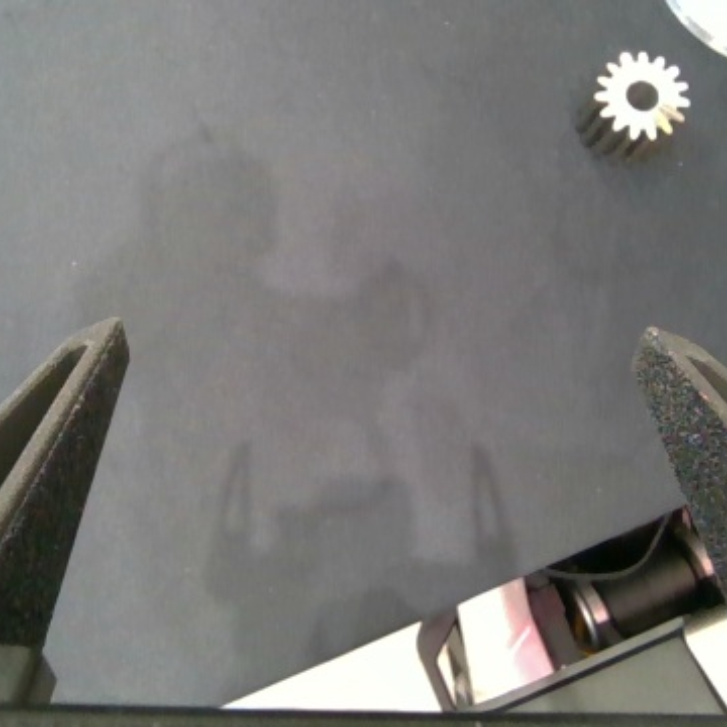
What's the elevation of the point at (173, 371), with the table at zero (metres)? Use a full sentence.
Measured up from the table, the point at (173, 371) is at 0.000 metres.
